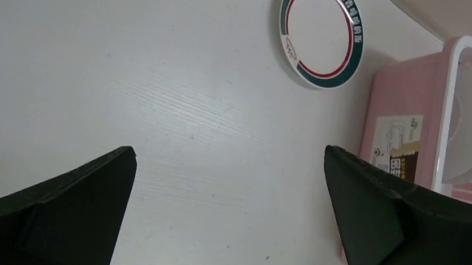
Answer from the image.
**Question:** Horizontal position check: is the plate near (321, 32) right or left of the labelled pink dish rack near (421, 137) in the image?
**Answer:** Left.

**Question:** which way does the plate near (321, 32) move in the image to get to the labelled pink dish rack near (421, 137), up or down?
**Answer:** Down.

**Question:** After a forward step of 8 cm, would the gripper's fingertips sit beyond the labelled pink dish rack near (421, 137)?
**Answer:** No.

